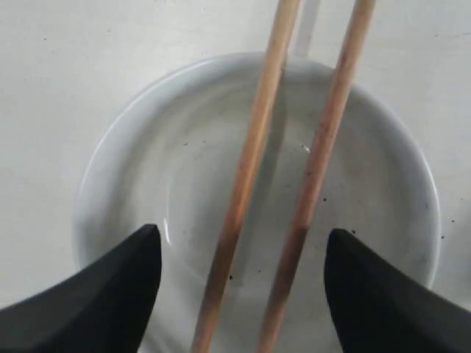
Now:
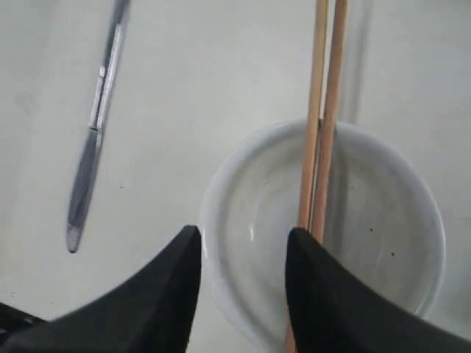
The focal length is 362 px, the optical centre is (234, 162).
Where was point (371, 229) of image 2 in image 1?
[323, 202]
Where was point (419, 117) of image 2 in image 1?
[389, 49]
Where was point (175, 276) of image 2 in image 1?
on the gripper
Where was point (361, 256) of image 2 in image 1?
[310, 236]
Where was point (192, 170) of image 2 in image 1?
[67, 124]
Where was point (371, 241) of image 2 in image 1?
[322, 217]
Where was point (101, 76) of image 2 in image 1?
out of view
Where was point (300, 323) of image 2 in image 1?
on the gripper
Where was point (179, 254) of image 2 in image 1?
on the gripper
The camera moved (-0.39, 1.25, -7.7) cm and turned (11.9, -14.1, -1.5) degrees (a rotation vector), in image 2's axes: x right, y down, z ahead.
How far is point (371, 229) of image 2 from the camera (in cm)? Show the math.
Same point in image 1: (323, 202)
Lens distortion: small
With the camera's turn undone = (323, 202) rotated by (-11.9, 14.1, 1.5) degrees = (431, 294)
Disparity in y = 294 − 229 = 65 px
Pixels from centre = 294 − 162 = 132 px
Depth = (focal length × move down − pixels from centre × move ahead) ÷ disparity = (362 × 1.25 − 132 × (-7.7)) ÷ 65 = (452.5 − (-1016.4)) ÷ 65 = 1468.9 ÷ 65 = 22.6 cm
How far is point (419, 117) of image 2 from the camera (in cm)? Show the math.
Same point in image 1: (389, 49)
Lens distortion: small
With the camera's turn undone = (389, 49) rotated by (-11.9, 14.1, 1.5) degrees = (502, 123)
Disparity in x = 502 − 419 = 83 px
Pixels from centre = 502 − 234 = 268 px
Depth = (focal length × move right − pixels from centre × move ahead) ÷ disparity = (362 × (-0.39) − 268 × (-7.7)) ÷ 83 = (-141.18 − (-2063.6)) ÷ 83 = 1922.42 ÷ 83 = 23.2 cm
